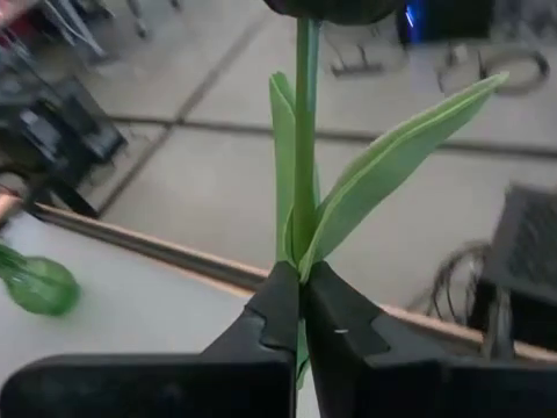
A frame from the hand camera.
What's the camera depth reading for the surface at 86,145?
[a] 1.56 m [b] 2.20 m [c] 1.10 m
Answer: b
Let me know the depth of the surface at 337,136.
[a] 2.99 m [b] 4.89 m [c] 1.82 m
Answer: c
I want to know how far the long leaves at 384,151 is from the surface at 178,187.
[a] 17.91 m [b] 4.04 m [c] 1.92 m [d] 8.50 m
Answer: c
In this picture, how far from the camera is the long leaves at 384,151?
[a] 0.21 m [b] 0.10 m
Answer: b
